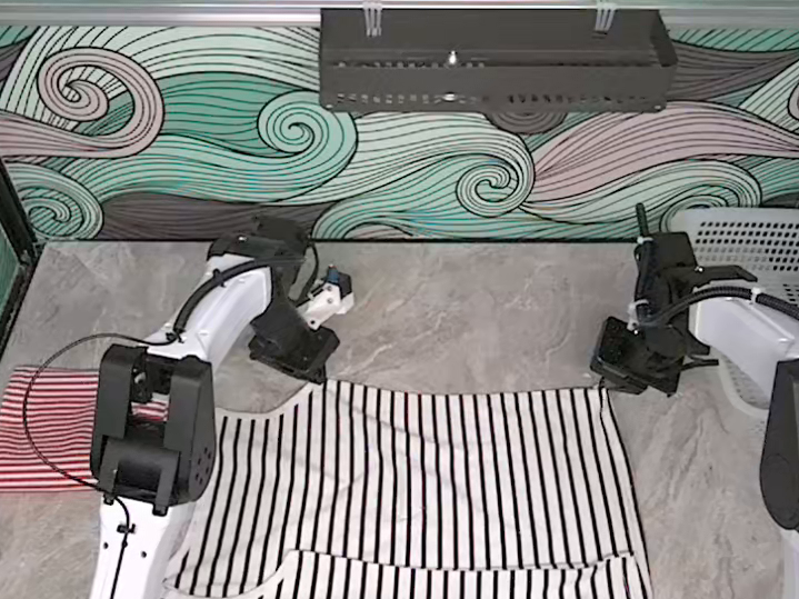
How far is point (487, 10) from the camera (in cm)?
96.3
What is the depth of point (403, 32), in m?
0.967
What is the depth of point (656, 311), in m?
0.816
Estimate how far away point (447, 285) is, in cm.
119.0
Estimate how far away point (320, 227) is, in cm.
125.2
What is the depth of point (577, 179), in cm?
119.6
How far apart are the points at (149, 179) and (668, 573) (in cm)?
84.8
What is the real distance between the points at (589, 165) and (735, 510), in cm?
51.2
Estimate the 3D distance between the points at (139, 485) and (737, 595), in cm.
65.5
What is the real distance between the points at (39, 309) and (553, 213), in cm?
77.4
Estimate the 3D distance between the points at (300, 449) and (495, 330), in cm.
32.7
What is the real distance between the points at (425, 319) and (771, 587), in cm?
53.3
